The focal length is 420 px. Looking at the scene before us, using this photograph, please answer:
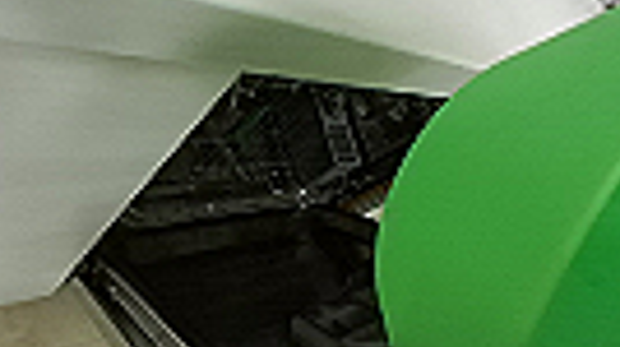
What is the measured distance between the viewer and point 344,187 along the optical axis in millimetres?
955

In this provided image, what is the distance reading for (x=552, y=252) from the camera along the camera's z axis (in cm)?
7.5

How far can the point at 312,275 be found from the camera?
2.437 ft

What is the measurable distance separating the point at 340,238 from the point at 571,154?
2.627 ft

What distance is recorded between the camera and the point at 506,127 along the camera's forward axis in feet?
0.312

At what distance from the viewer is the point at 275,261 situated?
2.461 feet

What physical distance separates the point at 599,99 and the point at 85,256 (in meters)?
0.670

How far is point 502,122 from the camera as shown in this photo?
0.318 ft

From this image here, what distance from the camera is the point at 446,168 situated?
10.5 cm

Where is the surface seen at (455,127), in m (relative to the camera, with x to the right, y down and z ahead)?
(0.039, -0.012, 0.112)

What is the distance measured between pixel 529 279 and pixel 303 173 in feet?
2.910

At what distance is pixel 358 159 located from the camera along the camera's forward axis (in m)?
0.908

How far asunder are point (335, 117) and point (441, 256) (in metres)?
0.837

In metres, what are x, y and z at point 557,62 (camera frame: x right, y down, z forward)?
(0.059, -0.027, 0.099)

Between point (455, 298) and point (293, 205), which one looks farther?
point (293, 205)

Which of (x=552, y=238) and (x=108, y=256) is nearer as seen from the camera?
(x=552, y=238)

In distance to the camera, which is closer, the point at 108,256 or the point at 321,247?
the point at 108,256
